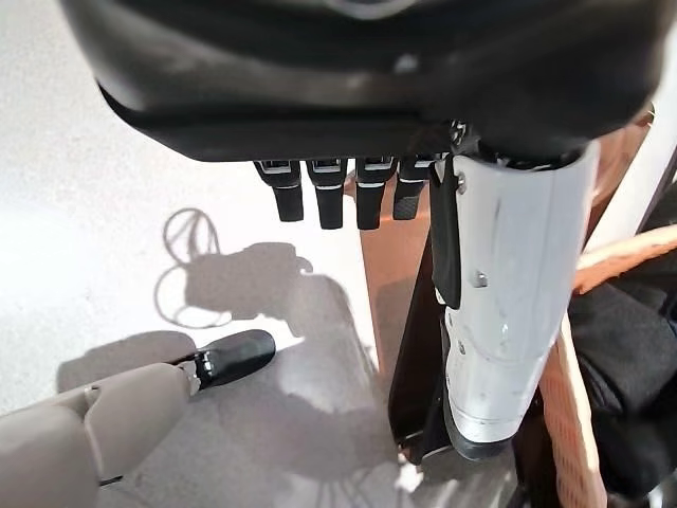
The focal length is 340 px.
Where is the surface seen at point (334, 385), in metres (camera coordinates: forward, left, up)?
(0.530, 0.020, -0.211)

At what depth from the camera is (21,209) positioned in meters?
0.467

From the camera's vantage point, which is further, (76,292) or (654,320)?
(76,292)

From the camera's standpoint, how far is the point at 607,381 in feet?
0.752

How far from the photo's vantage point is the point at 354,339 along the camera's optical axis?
556mm

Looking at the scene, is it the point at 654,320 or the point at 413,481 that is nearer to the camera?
the point at 654,320

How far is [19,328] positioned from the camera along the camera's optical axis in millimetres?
438

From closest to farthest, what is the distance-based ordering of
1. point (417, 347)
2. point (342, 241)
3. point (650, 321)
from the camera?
1. point (650, 321)
2. point (417, 347)
3. point (342, 241)

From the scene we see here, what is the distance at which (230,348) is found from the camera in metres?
0.475

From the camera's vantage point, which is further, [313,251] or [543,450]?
[313,251]

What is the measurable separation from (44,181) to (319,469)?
0.571 metres

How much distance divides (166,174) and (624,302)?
1.921 ft

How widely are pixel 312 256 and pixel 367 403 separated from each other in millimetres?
250

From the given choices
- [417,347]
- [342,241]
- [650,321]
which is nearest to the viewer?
[650,321]

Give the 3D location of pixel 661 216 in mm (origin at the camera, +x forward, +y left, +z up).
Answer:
(461, -428, 46)

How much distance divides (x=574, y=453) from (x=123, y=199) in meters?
0.601

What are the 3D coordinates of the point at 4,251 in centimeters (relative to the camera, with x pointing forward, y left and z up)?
(45.1, 45.7, -0.2)

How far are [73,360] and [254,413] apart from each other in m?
0.247

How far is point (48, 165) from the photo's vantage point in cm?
48.9

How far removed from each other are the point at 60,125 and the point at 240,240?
312 mm

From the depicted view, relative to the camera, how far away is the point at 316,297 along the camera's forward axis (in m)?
0.556

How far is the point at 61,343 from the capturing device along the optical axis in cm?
44.7

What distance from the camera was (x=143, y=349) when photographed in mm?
471
